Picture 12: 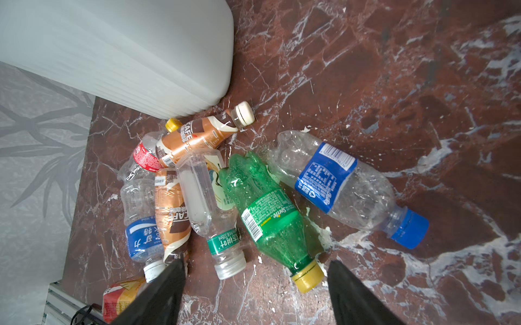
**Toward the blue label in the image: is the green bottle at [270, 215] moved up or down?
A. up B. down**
A

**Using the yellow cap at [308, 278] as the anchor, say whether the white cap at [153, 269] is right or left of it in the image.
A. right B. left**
B

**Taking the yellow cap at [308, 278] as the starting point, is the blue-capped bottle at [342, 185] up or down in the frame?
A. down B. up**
B

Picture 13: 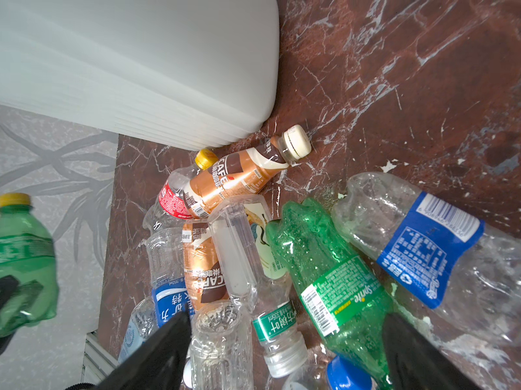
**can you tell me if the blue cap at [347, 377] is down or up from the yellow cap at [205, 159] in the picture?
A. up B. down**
B

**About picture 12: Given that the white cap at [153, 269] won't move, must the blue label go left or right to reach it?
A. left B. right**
A

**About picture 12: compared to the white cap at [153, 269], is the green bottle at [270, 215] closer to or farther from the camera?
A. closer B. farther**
A

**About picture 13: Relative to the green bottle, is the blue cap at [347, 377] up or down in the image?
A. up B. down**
B

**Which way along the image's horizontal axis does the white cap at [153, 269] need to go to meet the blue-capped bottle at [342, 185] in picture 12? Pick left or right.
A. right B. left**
A

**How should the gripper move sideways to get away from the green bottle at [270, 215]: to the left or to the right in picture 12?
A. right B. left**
B

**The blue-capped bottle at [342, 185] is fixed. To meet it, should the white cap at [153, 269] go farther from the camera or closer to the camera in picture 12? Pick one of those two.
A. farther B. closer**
B

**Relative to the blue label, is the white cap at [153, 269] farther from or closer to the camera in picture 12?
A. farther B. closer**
A

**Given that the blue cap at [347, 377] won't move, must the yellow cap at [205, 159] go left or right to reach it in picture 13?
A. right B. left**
A

